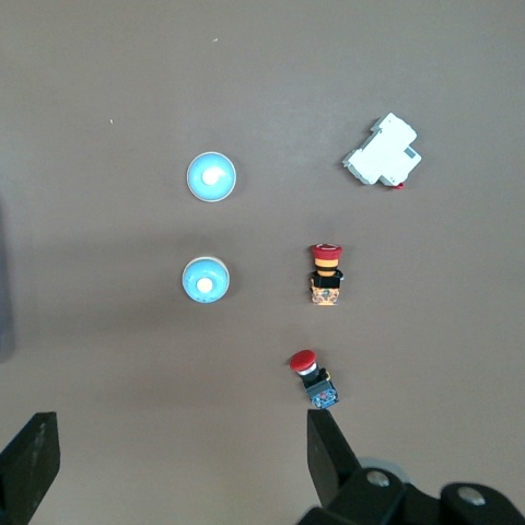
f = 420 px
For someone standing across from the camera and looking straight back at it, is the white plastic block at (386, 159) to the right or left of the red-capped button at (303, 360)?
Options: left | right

left

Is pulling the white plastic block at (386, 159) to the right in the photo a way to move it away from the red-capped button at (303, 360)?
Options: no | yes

yes

